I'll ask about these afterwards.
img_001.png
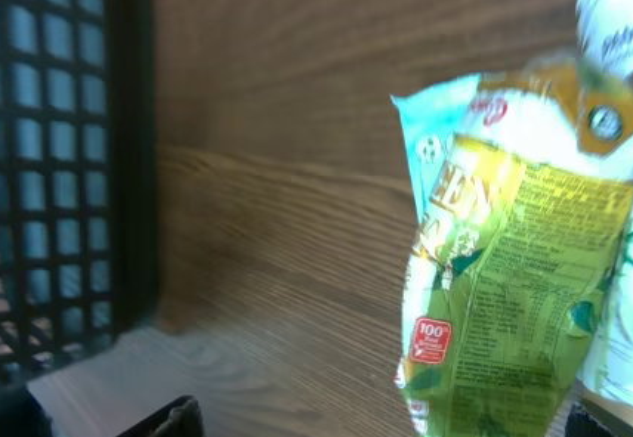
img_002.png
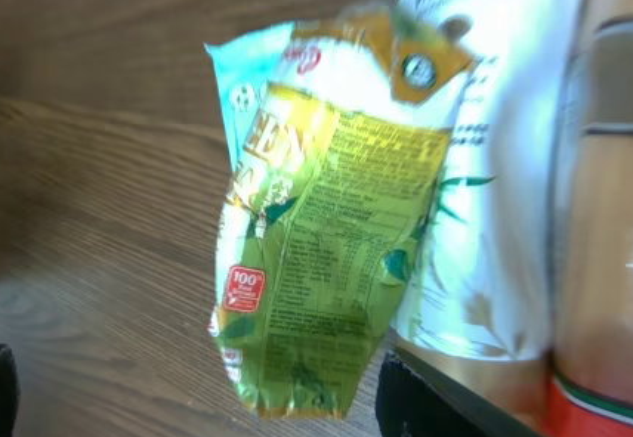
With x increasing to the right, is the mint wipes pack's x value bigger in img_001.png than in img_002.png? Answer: yes
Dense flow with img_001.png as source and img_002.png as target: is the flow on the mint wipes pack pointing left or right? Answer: left
